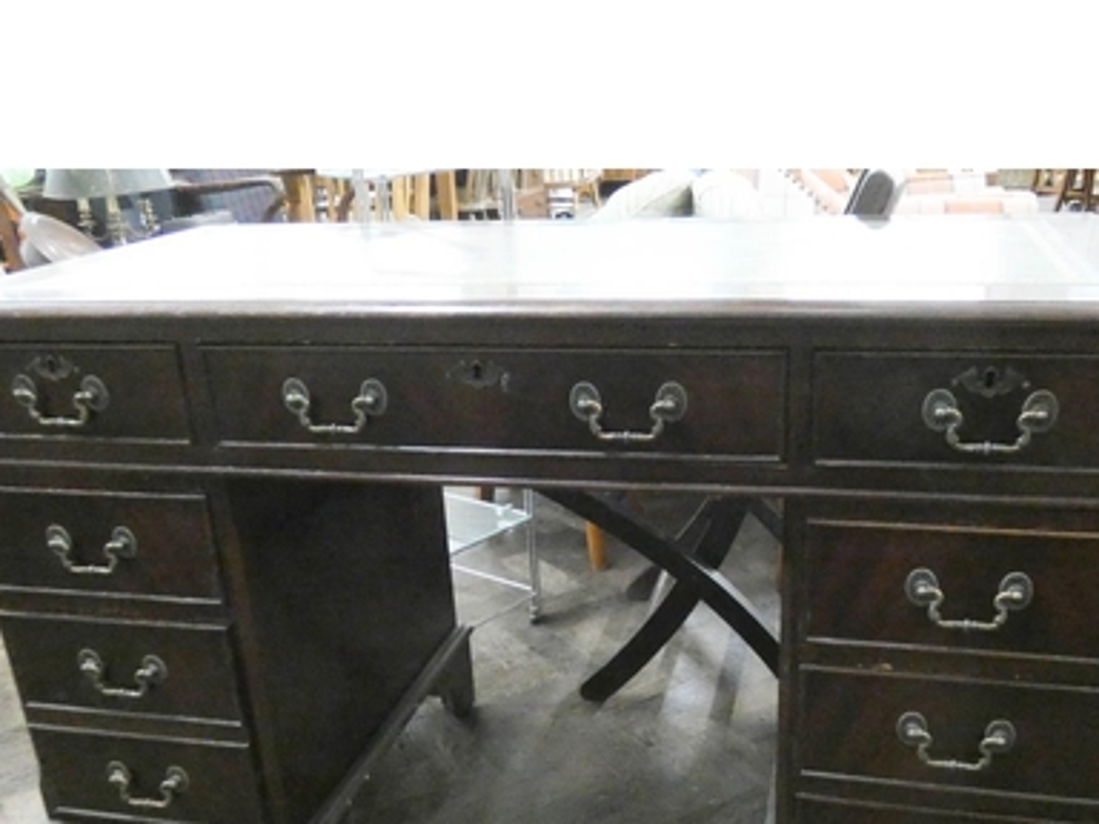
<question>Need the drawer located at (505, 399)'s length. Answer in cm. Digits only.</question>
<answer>58</answer>
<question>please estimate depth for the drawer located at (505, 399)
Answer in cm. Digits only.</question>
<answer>177</answer>
